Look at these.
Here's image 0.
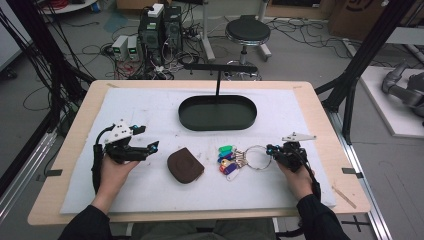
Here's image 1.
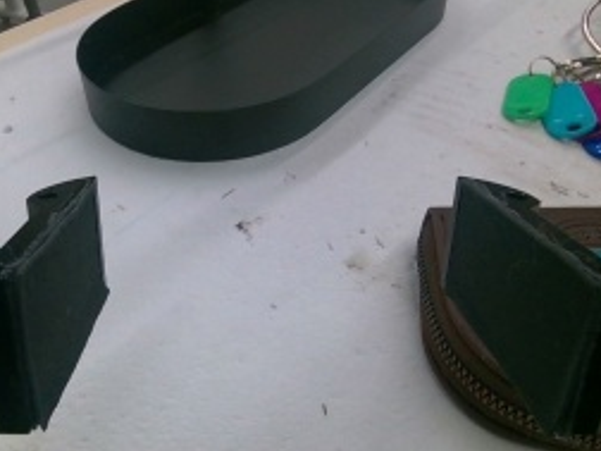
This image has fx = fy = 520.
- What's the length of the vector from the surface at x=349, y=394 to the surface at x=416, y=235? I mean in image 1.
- Approximately 8.1 centimeters.
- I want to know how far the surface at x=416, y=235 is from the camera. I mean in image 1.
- Approximately 22.9 centimeters.
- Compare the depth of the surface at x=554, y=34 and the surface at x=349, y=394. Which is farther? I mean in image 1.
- The surface at x=554, y=34.
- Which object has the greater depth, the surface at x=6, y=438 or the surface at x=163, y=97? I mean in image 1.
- The surface at x=163, y=97.
